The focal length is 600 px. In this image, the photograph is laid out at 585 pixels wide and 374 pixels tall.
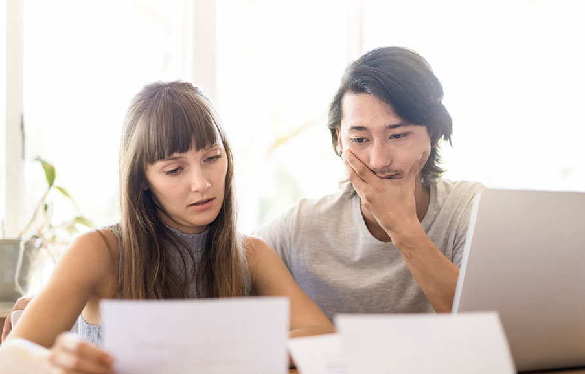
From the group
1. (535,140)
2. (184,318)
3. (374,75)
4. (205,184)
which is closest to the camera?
(184,318)

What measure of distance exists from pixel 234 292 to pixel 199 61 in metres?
1.33

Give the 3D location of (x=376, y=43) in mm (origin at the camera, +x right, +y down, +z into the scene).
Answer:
(394, -674, 2799)

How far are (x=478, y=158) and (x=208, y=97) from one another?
6.51 ft

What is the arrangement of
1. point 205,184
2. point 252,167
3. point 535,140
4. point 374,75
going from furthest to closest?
point 535,140 > point 252,167 > point 374,75 > point 205,184

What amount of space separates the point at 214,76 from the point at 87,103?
1.65ft

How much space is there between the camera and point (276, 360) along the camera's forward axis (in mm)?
653

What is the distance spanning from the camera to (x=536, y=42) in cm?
313

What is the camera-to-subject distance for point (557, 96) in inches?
125

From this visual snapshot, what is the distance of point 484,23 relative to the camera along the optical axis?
120 inches

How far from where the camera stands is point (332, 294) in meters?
1.48

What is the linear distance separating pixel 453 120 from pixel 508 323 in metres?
0.85

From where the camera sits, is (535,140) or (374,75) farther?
(535,140)

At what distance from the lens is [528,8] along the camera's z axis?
3125 millimetres

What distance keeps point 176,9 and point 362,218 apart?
136cm

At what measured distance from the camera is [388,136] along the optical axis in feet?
4.65

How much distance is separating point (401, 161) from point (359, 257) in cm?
27

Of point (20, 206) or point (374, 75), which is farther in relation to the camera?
point (20, 206)

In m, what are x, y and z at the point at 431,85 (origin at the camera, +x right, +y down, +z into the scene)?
(0.34, -0.25, 1.47)

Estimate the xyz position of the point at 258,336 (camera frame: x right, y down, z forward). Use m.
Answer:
(-0.04, 0.16, 0.64)

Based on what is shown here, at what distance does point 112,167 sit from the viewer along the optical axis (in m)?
2.32

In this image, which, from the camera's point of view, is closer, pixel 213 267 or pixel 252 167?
pixel 213 267

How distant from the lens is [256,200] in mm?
2607
